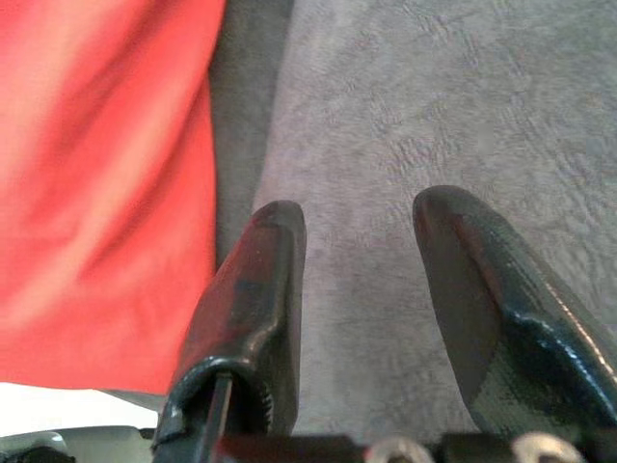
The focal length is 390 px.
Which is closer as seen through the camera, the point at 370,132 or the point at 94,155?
the point at 370,132

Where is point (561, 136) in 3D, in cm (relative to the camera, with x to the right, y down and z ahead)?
(8.3, -2.8, 12.6)

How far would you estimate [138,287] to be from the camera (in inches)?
8.48

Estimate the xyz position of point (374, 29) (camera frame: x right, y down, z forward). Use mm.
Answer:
(32, -90, 181)

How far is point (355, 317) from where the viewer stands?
146 mm

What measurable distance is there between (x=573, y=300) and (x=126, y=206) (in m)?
0.206

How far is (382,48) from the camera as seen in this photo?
174mm

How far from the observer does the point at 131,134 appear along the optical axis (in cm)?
21.1

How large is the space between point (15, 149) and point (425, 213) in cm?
18.2

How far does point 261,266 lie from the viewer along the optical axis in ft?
0.212

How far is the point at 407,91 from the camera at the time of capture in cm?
15.8

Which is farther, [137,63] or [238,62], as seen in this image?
[238,62]

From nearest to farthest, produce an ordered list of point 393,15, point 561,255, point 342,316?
point 561,255 < point 342,316 < point 393,15

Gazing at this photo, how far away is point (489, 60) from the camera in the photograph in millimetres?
147

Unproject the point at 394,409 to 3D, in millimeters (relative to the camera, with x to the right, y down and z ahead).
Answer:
(28, 59, 123)

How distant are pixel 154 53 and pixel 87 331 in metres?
0.157

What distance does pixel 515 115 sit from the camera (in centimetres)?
13.4

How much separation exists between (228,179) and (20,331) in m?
0.143

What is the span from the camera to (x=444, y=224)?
3.09 inches

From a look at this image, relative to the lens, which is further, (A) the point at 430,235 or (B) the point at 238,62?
(B) the point at 238,62

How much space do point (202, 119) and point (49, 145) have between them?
0.339ft

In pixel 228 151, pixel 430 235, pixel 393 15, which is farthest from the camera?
pixel 228 151
